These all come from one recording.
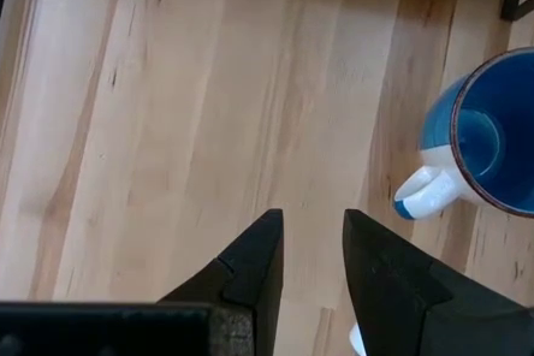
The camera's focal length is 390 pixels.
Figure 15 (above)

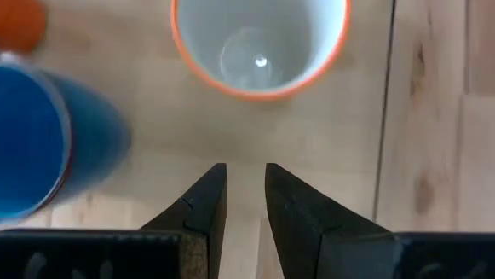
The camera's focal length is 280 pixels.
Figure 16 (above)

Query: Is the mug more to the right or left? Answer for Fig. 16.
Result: left
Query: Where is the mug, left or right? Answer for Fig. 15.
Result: right
